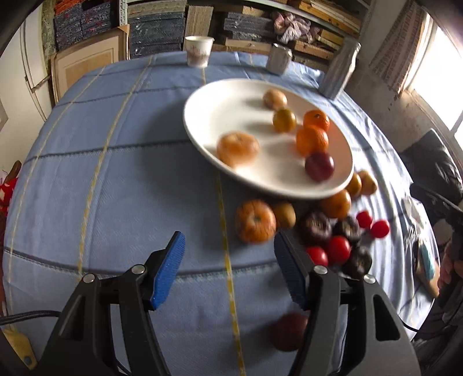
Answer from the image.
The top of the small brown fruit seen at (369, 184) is 1.5 inches above the table.
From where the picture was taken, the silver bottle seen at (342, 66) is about 12.5 inches away.
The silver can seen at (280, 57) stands 3.3 inches high.
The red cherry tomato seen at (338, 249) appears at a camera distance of 6.1 inches.
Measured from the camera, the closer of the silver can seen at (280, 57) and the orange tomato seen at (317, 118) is the orange tomato.
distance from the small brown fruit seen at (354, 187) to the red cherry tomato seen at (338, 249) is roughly 3.8 inches
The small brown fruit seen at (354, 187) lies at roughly 7.8 inches from the camera.
